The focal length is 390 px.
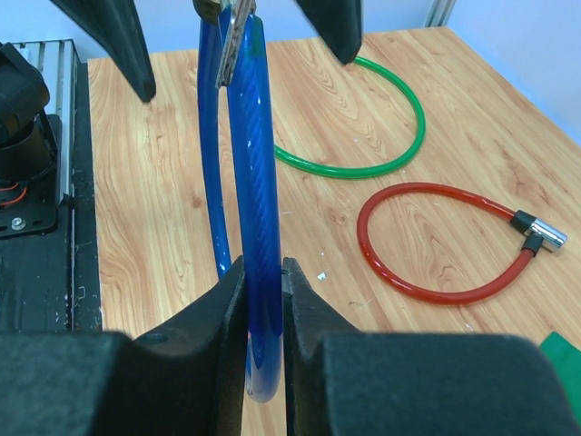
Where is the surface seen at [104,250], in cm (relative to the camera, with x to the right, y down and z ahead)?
(-20.1, 3.5, 41.9)

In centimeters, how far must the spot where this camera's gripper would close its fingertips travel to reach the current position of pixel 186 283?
27.9

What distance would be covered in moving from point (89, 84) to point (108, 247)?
1.019 ft

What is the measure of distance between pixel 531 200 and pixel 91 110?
627 mm

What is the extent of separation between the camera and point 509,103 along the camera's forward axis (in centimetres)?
66.7

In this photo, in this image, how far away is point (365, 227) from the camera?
1.515 ft

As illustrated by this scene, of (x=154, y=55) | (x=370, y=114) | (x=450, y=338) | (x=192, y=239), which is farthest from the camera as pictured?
(x=154, y=55)

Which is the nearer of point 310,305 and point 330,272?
point 310,305

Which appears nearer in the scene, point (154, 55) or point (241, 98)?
point (241, 98)

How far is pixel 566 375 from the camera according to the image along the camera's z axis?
38.0 cm

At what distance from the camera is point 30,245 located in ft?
1.345

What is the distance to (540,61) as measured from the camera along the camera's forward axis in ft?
2.134

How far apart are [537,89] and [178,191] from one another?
61.7cm

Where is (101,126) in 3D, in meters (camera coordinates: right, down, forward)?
(-0.263, -0.127, 0.535)

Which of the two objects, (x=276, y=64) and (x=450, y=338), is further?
(x=276, y=64)

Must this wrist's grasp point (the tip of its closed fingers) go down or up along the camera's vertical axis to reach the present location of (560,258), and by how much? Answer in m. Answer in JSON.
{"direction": "down", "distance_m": 0.030}

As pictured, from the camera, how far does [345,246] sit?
45.2cm

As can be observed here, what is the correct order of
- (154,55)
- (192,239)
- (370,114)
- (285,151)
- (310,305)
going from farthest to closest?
(154,55)
(370,114)
(285,151)
(192,239)
(310,305)

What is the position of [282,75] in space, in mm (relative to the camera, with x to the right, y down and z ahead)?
(-13, -238, 652)

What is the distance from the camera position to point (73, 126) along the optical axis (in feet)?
1.768

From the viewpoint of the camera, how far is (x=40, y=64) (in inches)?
24.08

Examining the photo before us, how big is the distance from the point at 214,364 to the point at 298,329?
2.0 cm

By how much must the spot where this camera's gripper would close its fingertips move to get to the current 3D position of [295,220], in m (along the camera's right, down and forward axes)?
(0.014, -0.016, 0.320)

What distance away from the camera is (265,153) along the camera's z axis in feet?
0.358

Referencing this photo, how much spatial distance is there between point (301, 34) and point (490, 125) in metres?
0.383

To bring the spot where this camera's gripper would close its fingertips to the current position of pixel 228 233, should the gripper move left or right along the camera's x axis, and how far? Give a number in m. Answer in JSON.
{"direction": "left", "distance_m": 0.062}

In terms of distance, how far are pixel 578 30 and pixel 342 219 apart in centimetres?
48.0
